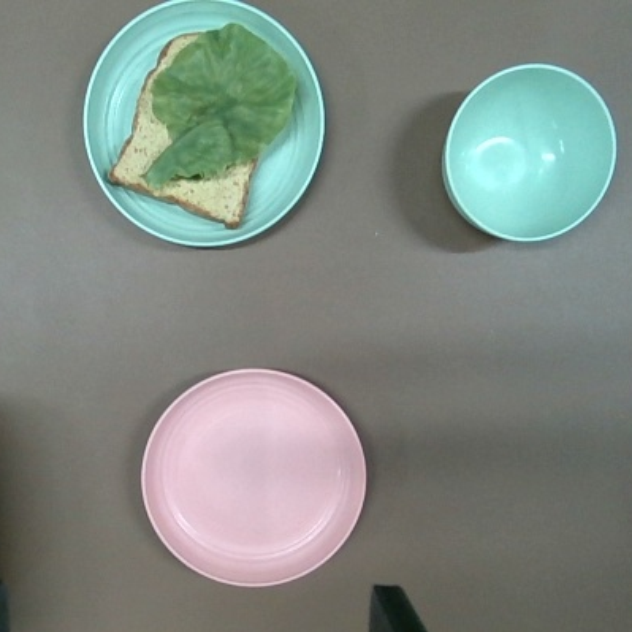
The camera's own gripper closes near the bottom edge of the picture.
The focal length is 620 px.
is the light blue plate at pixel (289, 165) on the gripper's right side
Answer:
yes
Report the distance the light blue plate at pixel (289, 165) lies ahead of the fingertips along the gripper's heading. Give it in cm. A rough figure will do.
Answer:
37
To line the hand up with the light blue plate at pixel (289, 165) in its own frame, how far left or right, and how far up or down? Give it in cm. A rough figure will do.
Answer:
right: 6 / up: 22
